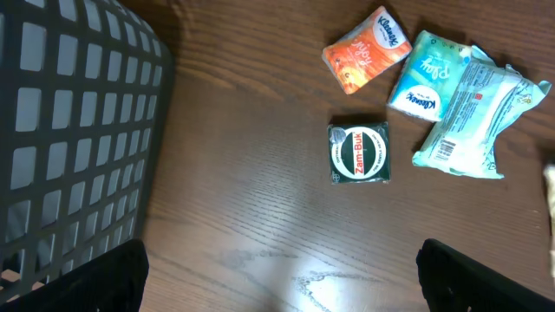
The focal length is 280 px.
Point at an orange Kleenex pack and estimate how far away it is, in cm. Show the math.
Pixel: (366, 50)
Opposite edges: (334, 75), (399, 26)
Size in pixels = sqrt((399 - 334)^2 + (75 - 26)^2) = 81 px
Actual size ≈ 7.5 cm
Depth = focal length * actual size / size in pixels = 280 * 7.5 / 81 = 25.9 cm
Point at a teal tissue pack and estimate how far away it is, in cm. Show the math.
Pixel: (430, 77)
Opposite edges: (412, 116), (447, 39)
Size in pixels = sqrt((447 - 412)^2 + (116 - 39)^2) = 85 px
Actual size ≈ 7.6 cm
Depth = focal length * actual size / size in pixels = 280 * 7.6 / 85 = 25.0 cm
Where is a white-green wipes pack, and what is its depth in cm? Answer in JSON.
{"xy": [477, 117], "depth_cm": 25.9}
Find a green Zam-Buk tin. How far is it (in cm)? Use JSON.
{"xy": [359, 153], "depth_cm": 29.5}
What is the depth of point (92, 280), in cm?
6.9
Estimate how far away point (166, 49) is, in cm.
31.3
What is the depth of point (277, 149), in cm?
33.5
